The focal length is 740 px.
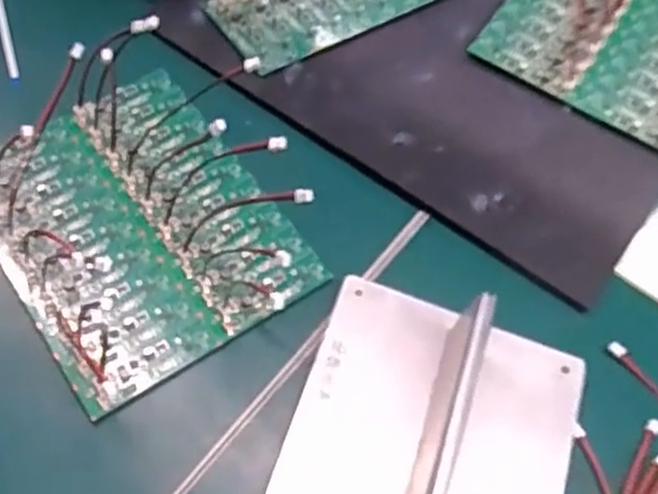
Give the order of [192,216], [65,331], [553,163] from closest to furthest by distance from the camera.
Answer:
1. [65,331]
2. [192,216]
3. [553,163]

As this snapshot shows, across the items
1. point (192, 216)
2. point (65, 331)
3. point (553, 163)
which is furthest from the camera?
point (553, 163)

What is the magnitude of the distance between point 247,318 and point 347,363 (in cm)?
6.2

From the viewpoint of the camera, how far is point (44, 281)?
0.416 meters

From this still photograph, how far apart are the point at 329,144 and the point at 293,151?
2.3 cm

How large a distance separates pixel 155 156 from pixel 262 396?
0.170 meters

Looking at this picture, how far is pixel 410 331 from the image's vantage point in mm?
438

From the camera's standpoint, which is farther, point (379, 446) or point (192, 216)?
point (192, 216)

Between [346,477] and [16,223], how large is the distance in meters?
0.245

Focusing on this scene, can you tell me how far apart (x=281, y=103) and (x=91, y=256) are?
16.9 cm

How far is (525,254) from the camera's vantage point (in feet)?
1.594

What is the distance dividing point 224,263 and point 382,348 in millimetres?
104

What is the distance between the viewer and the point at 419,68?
0.542 m

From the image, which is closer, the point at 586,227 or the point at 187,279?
the point at 187,279

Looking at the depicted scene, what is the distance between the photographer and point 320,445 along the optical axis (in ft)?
1.332

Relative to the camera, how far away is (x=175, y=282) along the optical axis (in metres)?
0.435

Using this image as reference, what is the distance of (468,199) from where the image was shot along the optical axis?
493 mm

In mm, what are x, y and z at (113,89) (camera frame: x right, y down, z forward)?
(-148, -108, 486)

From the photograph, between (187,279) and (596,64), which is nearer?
(187,279)

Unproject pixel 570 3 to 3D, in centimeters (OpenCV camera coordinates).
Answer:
(17.2, -18.0, 58.8)

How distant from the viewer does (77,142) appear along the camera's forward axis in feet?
1.540

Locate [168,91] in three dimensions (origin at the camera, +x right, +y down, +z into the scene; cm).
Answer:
(-11.3, -10.8, 50.1)

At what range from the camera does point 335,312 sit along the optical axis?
17.46 inches
